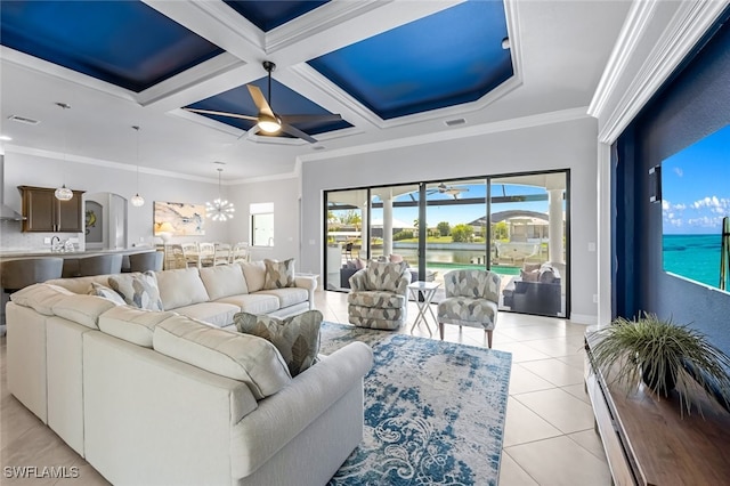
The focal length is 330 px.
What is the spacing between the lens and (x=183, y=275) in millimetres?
3740

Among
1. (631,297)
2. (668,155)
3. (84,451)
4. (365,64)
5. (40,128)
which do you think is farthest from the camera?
(40,128)

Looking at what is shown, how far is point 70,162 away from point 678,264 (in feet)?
33.0

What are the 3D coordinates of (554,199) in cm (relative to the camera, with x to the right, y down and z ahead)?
(294, -68, 506)

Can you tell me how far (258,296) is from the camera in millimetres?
4121

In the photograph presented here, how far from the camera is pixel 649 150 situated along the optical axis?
279cm

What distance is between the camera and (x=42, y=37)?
3.13 metres

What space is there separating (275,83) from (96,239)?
7.98 metres

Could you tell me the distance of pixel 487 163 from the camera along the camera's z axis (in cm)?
539

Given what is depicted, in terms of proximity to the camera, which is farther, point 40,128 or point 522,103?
point 40,128

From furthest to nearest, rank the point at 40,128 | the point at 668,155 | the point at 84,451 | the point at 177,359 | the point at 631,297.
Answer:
the point at 40,128, the point at 631,297, the point at 668,155, the point at 84,451, the point at 177,359

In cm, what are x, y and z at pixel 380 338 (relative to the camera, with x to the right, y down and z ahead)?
(19, 118, 404)

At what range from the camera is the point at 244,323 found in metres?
1.63

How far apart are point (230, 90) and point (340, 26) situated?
226cm

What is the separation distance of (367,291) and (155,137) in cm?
476

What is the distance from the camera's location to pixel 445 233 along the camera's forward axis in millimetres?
6051

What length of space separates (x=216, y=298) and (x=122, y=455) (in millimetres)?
2531

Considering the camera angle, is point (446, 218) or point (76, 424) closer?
point (76, 424)

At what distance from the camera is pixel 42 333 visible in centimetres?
208

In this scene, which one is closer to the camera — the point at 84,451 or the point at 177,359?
the point at 177,359

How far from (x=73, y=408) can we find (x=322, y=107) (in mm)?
4288

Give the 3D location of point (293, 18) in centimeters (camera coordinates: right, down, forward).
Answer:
(-63, -199, 290)

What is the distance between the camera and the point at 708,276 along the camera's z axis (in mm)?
1722
